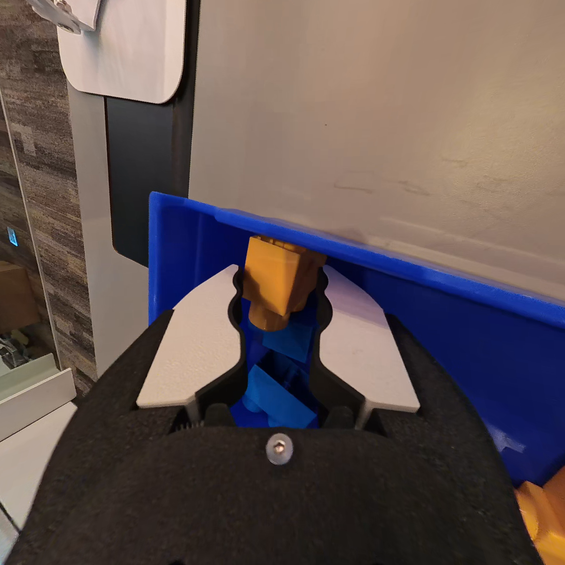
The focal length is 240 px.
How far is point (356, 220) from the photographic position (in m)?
0.167

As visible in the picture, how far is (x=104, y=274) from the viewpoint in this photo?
1.056 feet

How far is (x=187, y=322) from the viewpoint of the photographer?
0.087 m

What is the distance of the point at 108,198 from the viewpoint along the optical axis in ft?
0.903

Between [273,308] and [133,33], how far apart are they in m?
0.261

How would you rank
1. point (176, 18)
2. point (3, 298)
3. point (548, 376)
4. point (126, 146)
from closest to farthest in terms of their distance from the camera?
point (548, 376), point (176, 18), point (126, 146), point (3, 298)

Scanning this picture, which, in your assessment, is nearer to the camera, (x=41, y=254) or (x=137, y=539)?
(x=137, y=539)

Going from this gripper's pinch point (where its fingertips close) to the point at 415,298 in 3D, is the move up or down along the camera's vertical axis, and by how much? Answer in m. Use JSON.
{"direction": "down", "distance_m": 0.019}

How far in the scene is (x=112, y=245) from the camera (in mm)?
296

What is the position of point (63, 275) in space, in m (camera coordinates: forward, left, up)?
(1.932, 1.788, 0.059)

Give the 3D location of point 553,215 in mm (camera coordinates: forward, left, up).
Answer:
(125, -142, 35)

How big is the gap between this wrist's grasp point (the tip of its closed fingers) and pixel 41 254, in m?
2.761

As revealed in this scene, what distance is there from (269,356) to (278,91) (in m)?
0.211

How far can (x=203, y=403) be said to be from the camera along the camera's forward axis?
0.064 metres

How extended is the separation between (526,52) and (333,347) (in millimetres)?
169

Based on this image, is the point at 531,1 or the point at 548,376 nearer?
the point at 531,1

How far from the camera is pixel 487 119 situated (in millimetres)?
126

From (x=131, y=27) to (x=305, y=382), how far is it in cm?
33.8

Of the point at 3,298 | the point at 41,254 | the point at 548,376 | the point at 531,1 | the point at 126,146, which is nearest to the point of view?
the point at 531,1

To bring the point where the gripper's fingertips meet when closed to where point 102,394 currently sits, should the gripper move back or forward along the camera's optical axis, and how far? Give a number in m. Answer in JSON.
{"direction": "back", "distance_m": 0.082}

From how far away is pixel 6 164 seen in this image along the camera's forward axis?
183.0cm

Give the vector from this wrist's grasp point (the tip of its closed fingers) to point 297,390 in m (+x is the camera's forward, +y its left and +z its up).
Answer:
(0.079, -0.015, -0.109)

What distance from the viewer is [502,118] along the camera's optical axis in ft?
0.405

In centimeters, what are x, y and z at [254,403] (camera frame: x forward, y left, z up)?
(21.7, 2.5, -11.1)

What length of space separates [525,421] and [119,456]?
0.223m

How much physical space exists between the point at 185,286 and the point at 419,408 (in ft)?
0.393

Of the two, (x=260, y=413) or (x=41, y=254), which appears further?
(x=41, y=254)
